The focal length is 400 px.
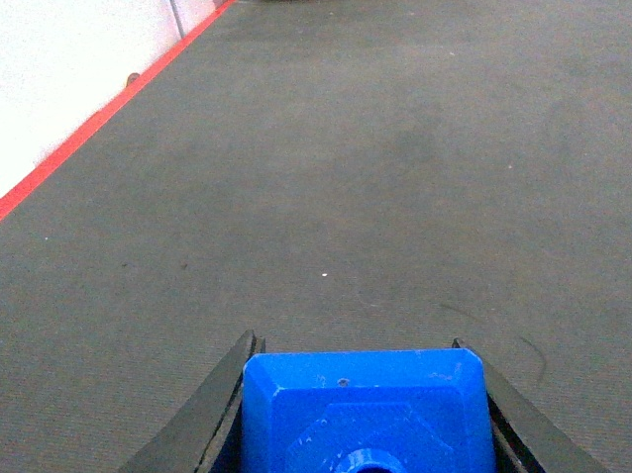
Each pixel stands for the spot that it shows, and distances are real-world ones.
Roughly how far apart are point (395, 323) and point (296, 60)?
677 millimetres

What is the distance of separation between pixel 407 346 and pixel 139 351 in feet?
0.754

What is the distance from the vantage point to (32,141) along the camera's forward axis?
619mm

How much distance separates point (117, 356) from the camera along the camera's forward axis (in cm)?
34.6

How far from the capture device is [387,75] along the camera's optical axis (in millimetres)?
740

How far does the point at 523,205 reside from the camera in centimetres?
43.7

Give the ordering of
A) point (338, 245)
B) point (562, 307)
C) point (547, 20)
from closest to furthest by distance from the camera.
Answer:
point (562, 307), point (338, 245), point (547, 20)

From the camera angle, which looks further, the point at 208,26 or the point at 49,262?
the point at 208,26

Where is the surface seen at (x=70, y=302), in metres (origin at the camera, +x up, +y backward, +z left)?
(-0.066, -0.399, 0.244)

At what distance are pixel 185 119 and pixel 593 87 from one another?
670mm

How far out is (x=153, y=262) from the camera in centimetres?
42.8

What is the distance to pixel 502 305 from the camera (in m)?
0.342

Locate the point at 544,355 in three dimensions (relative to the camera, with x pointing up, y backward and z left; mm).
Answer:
(-93, -304, -178)

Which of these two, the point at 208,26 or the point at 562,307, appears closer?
the point at 562,307

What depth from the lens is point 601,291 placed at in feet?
1.121

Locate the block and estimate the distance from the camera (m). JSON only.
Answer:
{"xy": [366, 415], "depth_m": 0.066}

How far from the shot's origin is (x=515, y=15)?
3.069 feet

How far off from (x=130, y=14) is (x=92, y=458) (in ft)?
2.827
